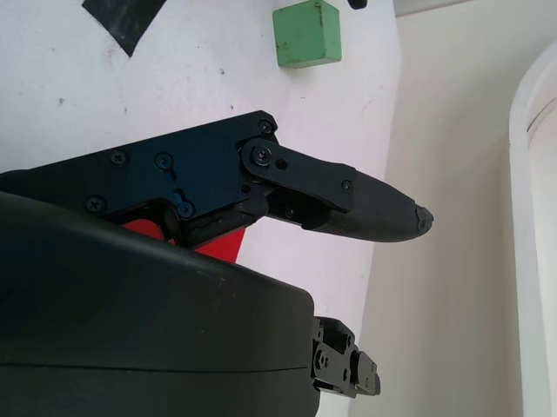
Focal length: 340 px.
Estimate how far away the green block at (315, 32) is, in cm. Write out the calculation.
True size ≈ 6.1 cm
Edges: (275, 37), (339, 30)
Size in pixels = √((339 − 275)² + (37 − 30)²) = 64 px
Distance = focal length × true size / size in pixels = 340 × 6.1 / 64 = 32.4 cm
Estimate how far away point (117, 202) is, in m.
0.074
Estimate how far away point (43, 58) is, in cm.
14.4
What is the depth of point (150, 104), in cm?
19.4
